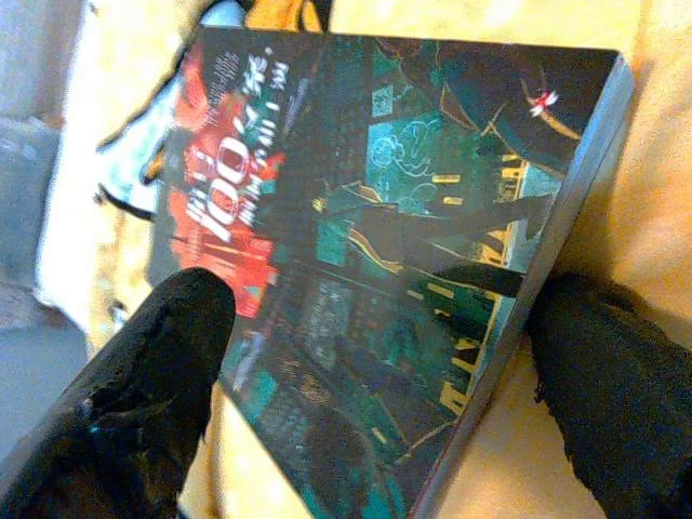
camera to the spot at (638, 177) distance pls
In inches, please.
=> 3.6
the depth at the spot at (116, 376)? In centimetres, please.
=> 6.2
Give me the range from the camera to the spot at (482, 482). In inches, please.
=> 4.3
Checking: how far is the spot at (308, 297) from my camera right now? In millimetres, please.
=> 136
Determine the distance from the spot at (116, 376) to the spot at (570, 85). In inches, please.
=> 3.4
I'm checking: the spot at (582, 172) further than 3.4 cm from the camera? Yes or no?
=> Yes
